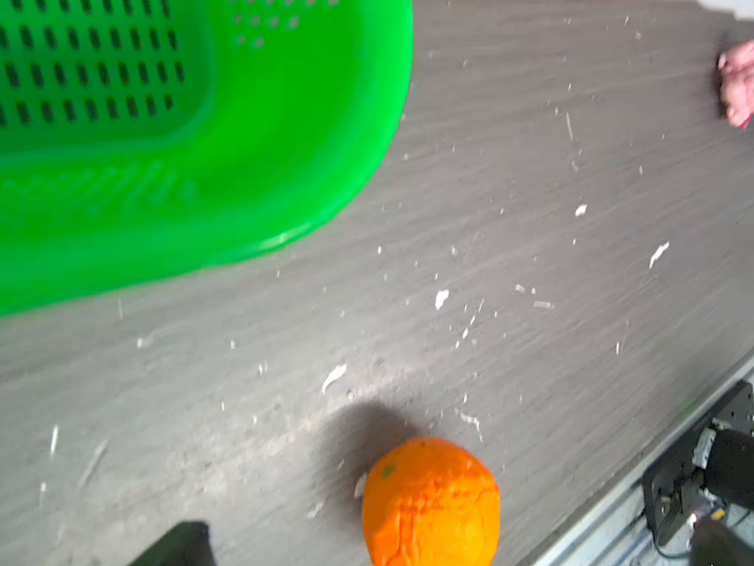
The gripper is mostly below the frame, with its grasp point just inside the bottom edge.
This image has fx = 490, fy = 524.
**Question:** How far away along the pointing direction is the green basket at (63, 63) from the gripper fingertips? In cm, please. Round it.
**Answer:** 13

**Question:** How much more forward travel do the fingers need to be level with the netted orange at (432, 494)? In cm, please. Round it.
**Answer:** 10

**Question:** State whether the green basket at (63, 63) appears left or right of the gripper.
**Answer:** left

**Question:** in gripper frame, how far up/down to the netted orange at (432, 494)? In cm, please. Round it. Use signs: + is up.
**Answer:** -10

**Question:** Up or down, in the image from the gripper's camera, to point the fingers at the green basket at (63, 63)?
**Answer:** up

